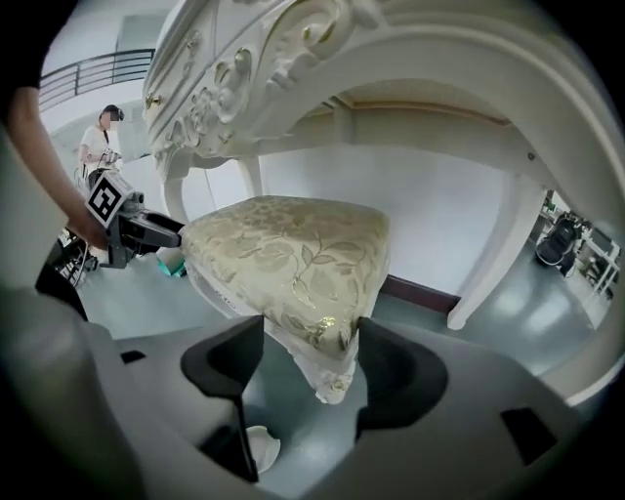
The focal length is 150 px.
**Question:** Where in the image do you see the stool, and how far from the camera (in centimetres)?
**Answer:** (292, 255), 11.3 cm

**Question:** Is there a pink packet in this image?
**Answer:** no

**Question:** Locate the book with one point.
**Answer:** There isn't a book in this view.

